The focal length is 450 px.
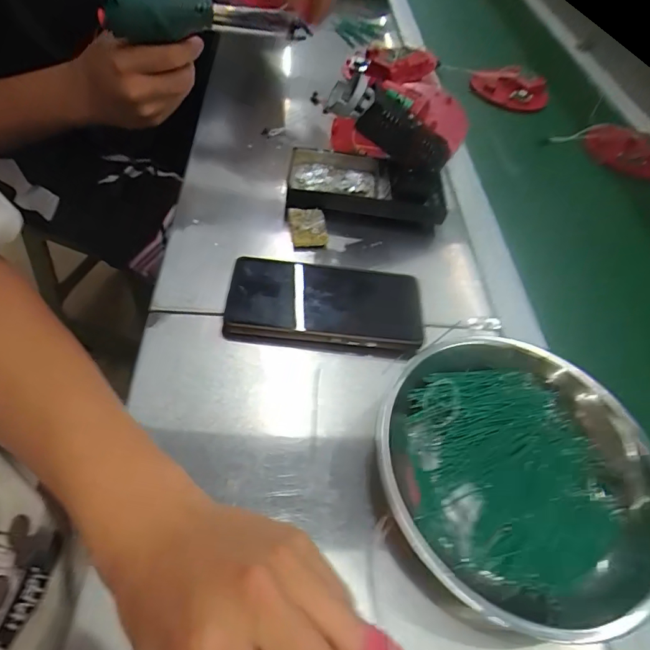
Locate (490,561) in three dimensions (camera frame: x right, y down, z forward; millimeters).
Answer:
(104, 147, 278)

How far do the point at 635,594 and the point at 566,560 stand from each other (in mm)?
38

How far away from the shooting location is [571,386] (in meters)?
0.344

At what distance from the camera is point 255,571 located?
18.8cm

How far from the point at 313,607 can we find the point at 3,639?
240 mm

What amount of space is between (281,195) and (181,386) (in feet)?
1.741

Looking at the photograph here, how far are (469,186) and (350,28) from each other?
0.438m

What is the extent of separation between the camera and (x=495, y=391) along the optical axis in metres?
0.336

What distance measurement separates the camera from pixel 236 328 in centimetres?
35.6

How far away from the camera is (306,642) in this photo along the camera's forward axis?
188 millimetres

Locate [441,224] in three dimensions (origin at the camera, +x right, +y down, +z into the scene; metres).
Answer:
(0.122, -0.106, 0.468)

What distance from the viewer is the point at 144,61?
0.431 meters

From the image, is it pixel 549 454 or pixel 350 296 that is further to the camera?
pixel 350 296

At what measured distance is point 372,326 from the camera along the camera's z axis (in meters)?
0.364

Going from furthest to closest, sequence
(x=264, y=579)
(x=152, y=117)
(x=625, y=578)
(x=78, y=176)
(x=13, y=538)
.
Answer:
1. (x=78, y=176)
2. (x=152, y=117)
3. (x=13, y=538)
4. (x=625, y=578)
5. (x=264, y=579)

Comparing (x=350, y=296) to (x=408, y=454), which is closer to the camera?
(x=408, y=454)

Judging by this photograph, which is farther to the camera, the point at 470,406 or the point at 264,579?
the point at 470,406

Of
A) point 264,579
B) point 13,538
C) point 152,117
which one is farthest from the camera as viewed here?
point 152,117

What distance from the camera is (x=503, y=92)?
2.367 feet

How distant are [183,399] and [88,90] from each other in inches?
15.08

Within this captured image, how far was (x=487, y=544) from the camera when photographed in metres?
0.285

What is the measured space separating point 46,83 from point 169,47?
175mm

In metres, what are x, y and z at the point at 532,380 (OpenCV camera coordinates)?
(0.161, 0.043, 0.347)
